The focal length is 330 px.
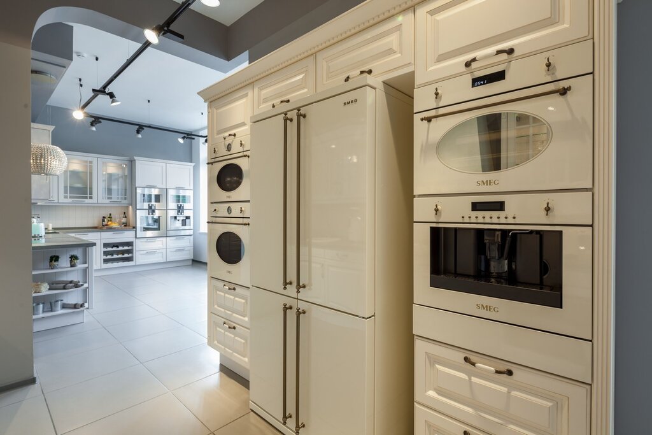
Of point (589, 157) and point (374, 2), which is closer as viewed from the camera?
point (589, 157)

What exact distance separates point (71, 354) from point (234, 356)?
6.01 feet

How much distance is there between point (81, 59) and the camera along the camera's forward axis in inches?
170

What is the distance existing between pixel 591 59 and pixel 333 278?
1.34 meters

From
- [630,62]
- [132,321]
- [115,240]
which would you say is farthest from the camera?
[115,240]

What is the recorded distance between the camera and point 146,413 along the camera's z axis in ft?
7.38

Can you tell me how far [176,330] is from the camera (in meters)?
3.78

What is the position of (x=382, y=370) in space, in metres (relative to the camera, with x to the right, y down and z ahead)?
(0.28, 0.76, 1.62)

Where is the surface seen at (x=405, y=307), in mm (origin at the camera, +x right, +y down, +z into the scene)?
(441, 499, 1813)

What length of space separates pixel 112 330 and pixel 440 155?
409 cm

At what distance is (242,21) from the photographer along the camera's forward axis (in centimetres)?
314

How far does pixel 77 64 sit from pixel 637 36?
574 cm

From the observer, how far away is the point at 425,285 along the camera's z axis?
1541mm

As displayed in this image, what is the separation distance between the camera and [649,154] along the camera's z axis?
140 centimetres

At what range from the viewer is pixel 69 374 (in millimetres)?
2768

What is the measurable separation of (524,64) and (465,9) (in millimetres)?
375

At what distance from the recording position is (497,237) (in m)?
1.40

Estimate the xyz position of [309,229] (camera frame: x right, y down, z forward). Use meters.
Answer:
(-0.09, 0.07, 1.78)

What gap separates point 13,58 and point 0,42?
0.38ft

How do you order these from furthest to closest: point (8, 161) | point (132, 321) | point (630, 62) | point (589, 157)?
point (132, 321) > point (8, 161) > point (630, 62) > point (589, 157)

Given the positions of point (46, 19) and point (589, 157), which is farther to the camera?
point (46, 19)

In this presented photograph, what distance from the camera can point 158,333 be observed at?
370cm

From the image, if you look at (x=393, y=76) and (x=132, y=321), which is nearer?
(x=393, y=76)
